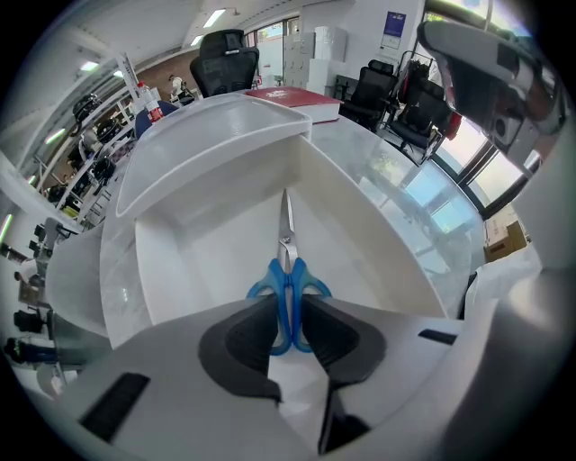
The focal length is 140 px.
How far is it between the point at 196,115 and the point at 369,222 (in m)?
0.256

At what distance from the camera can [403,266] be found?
0.084 meters

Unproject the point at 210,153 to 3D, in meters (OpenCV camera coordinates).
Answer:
(-0.055, -0.054, 0.081)

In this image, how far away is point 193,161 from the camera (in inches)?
3.05

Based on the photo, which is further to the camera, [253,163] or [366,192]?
[366,192]

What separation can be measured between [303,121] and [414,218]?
209 mm

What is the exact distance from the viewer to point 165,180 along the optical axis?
0.074m

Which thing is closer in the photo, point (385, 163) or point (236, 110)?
point (236, 110)

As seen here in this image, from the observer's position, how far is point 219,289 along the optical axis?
4.50 inches

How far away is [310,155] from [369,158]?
189 mm

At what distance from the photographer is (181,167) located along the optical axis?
76 millimetres

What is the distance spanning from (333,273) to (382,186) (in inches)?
6.76

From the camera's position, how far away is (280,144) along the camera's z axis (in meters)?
0.119

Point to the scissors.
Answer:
(286, 256)

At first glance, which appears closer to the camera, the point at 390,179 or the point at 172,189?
the point at 172,189

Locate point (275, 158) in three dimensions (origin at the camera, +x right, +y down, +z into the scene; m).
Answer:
(-0.012, -0.073, 0.128)

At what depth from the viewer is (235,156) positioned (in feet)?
0.307

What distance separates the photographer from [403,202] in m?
0.180
